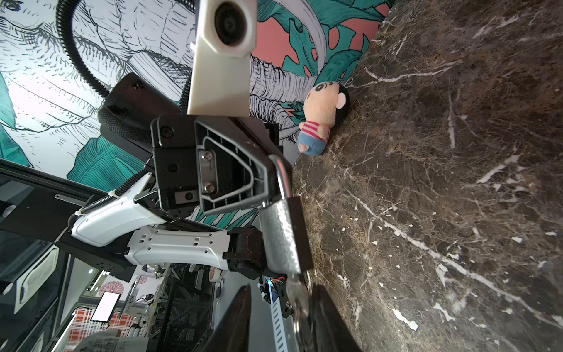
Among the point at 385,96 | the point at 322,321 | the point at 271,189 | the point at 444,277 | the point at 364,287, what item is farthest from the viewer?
the point at 385,96

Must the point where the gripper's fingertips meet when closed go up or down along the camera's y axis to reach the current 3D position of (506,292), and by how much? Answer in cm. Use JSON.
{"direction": "down", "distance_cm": 4.1}

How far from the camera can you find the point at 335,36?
1.784ft

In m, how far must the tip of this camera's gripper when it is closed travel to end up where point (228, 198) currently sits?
0.057

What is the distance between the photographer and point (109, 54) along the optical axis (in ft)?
1.553

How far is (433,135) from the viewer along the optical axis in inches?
11.20

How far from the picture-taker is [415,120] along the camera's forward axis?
0.318m

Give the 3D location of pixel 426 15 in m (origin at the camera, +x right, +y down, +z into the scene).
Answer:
(0.283, -0.303, 0.380)

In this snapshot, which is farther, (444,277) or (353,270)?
(353,270)

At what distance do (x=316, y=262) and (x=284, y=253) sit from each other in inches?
13.51

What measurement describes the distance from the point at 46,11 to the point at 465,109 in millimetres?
797

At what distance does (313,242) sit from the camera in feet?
1.396

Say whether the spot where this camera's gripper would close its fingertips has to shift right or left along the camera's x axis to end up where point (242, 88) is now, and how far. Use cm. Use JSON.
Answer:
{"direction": "left", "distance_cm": 2.7}

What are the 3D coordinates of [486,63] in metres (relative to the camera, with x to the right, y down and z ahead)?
(0.271, -0.147, 0.259)

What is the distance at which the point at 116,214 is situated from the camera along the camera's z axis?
28.7 cm

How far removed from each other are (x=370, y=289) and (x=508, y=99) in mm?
272

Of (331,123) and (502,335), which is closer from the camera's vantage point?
(502,335)

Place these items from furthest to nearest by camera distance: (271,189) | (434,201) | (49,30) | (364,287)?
(49,30) > (364,287) > (434,201) > (271,189)

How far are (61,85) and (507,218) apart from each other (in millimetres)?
854

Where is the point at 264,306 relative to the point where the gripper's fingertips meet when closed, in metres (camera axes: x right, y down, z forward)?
(-0.037, 0.239, 0.401)

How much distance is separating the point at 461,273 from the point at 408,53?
37.7 centimetres

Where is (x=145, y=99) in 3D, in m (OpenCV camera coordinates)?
(-0.126, -0.073, 0.185)

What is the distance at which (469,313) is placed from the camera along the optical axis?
0.625 feet

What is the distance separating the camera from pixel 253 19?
13.1 cm

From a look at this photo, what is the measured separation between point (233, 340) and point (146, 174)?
0.293m

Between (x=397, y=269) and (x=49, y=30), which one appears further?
(x=49, y=30)

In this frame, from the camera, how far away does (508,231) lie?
0.188 metres
